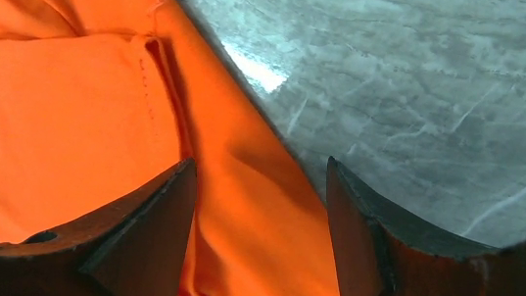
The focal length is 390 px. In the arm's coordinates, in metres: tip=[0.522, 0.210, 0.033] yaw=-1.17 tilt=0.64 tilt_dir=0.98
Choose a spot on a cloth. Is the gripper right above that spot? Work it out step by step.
Cloth: pixel (87, 83)
Spot straight below the gripper: (267, 160)
Error right in the picture ~ -0.090 m
Error up in the picture ~ 0.024 m
Picture right, in the arm's axes = (cos(yaw), sin(yaw)) = (cos(-1.17), sin(-1.17)) = (0.390, -0.921)
Picture up, in the arm's axes = (-sin(yaw), cos(yaw)) = (0.921, 0.390)
Move = error right * picture right + error up * picture up = -0.090 * (0.390, -0.921) + 0.024 * (0.921, 0.390) = (-0.013, 0.092) m
New position = tip + move = (0.522, 0.210) + (-0.013, 0.092) = (0.509, 0.302) m
Distance to move = sqrt((-0.013)**2 + 0.092**2) = 0.093 m
Lined up (within 0.02 m)? 0.093 >= 0.02, so no
